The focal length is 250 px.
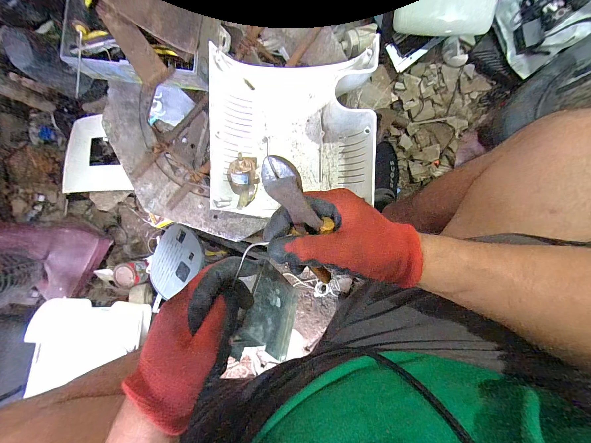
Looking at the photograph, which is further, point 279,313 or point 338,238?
point 279,313

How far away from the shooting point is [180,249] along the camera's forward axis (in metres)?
0.624

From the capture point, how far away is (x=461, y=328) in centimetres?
27.7

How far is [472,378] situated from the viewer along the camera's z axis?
230mm

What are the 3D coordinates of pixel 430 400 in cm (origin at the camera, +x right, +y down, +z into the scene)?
(10.6, 14.1, 19.8)

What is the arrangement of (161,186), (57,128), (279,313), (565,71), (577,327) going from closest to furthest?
1. (577,327)
2. (279,313)
3. (161,186)
4. (565,71)
5. (57,128)

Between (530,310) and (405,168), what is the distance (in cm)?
55.9

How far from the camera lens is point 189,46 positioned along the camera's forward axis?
0.334 meters

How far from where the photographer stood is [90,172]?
76.7 centimetres

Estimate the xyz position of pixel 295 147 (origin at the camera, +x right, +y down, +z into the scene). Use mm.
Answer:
(-1, -112, 383)

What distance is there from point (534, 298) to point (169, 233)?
0.670 m

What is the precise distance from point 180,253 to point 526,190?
0.647 m

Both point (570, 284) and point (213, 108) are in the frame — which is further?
point (213, 108)

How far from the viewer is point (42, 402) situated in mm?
290

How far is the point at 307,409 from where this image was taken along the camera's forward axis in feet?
0.782

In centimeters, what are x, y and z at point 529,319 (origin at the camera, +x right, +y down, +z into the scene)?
(19.4, 8.1, 20.8)

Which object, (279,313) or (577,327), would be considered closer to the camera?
(577,327)

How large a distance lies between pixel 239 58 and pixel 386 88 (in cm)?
45.8

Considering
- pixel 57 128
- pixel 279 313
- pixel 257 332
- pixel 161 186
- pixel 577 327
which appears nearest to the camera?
pixel 577 327

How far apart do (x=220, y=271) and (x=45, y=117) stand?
3.388ft

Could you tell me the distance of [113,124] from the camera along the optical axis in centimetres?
41.6

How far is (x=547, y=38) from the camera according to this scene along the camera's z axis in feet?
1.956

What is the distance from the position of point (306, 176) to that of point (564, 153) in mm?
280
